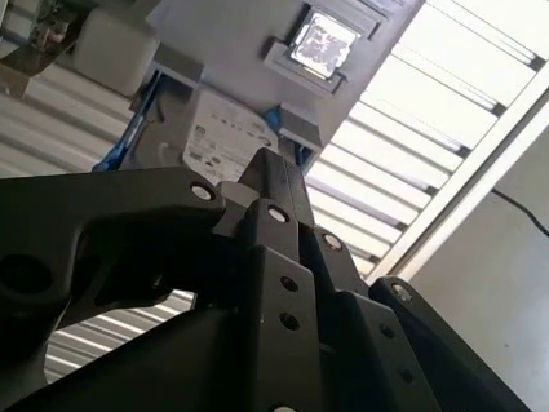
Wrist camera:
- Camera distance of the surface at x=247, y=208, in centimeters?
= 12.3
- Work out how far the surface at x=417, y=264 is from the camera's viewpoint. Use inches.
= 17.7
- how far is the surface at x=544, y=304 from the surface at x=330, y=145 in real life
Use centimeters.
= 132.0
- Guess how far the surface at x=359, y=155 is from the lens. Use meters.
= 0.395
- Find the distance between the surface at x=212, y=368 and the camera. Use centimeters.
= 7.6
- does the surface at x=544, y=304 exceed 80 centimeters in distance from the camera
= yes
